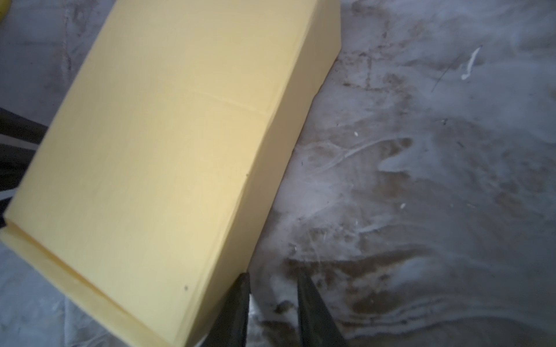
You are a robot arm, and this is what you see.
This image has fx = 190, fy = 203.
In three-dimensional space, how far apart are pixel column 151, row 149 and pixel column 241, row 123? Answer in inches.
1.6 in
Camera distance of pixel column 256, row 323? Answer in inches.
3.9 in
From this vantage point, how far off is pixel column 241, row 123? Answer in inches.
3.0 in
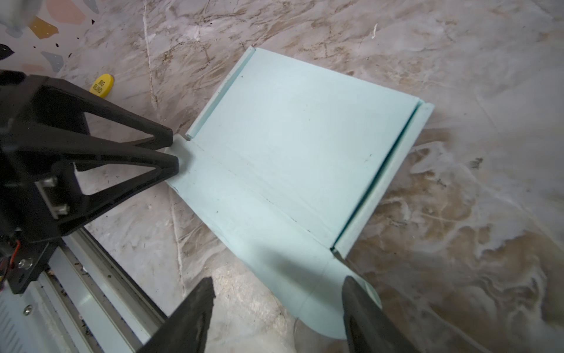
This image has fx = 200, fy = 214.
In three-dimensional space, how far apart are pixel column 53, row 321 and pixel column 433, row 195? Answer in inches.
14.8 in
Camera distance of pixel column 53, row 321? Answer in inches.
8.3 in
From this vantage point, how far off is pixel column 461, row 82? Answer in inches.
6.1 in
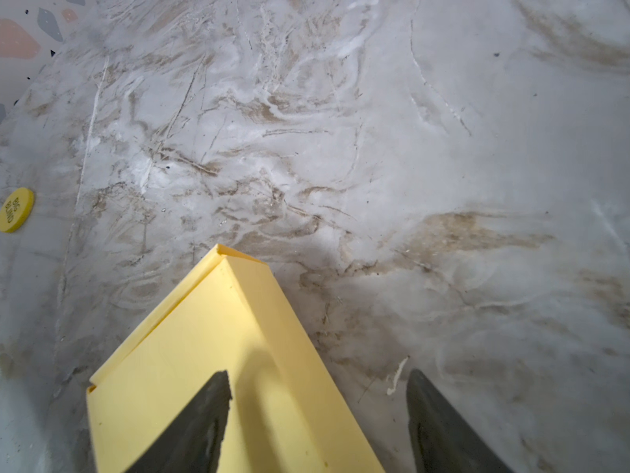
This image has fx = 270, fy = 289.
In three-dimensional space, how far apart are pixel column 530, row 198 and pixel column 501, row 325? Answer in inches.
2.4 in
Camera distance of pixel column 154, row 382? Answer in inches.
4.8 in
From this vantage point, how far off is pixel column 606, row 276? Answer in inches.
4.4 in
